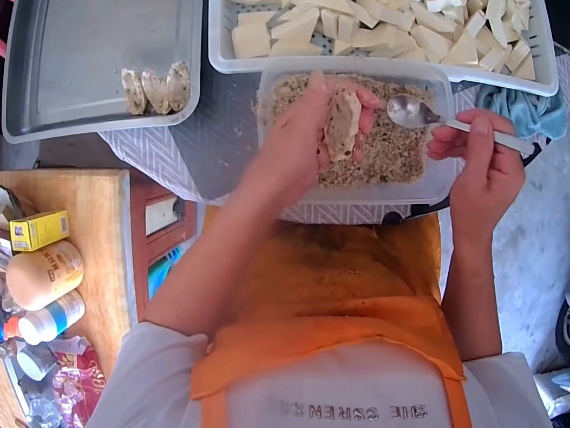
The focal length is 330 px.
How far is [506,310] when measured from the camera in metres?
1.108

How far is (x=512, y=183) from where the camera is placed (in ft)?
0.733

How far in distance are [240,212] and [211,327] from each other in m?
0.132

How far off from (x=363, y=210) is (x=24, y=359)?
29.96 inches

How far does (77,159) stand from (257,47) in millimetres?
1050

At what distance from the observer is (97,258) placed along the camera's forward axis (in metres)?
0.580

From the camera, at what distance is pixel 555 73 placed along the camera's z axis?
1.033 ft

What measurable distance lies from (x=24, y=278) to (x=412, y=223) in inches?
24.94

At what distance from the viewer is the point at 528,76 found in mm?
347

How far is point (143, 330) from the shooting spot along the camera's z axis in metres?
0.295

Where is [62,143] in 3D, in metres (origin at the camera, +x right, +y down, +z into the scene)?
(-0.906, -0.298, 1.118)

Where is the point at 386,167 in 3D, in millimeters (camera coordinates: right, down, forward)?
(121, -55, 382)

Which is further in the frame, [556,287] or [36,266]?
[556,287]

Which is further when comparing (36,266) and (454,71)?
(36,266)

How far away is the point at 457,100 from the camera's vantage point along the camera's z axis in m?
0.381

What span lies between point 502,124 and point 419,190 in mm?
162

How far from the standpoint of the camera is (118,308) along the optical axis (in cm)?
59.9

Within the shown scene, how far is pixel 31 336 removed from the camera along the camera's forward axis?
448 millimetres

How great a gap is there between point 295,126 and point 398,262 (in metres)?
0.267

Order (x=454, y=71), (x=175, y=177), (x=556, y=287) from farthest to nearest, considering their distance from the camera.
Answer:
(x=556, y=287), (x=175, y=177), (x=454, y=71)

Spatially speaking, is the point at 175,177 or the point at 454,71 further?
the point at 175,177

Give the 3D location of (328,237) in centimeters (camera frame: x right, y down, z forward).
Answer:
(6.0, 3.1, 45.0)

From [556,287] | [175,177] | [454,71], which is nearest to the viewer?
[454,71]
